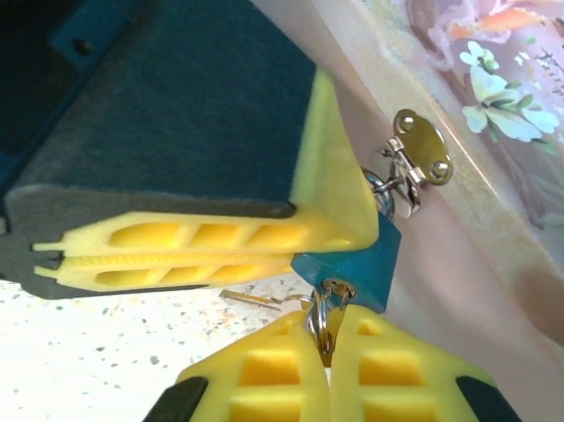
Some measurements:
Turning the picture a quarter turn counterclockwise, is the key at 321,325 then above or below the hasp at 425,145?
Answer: below
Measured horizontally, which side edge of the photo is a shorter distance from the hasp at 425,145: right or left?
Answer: right
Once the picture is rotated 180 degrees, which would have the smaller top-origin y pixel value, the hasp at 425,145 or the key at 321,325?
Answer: the key
